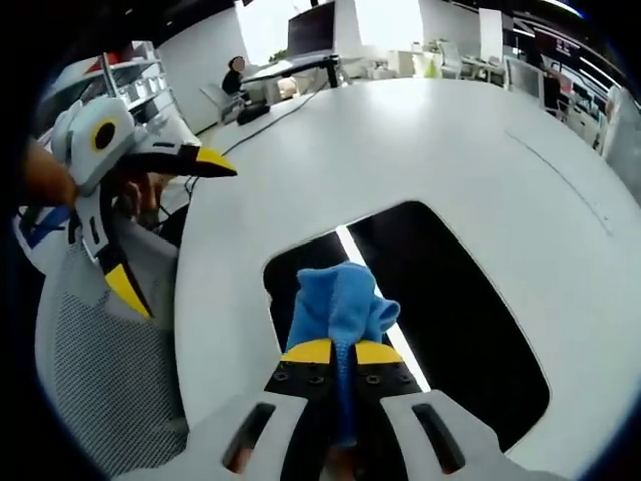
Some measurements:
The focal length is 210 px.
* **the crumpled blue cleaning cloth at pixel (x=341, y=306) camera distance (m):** 0.11
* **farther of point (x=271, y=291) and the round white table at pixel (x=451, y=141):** round white table at pixel (x=451, y=141)
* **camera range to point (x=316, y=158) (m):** 0.27
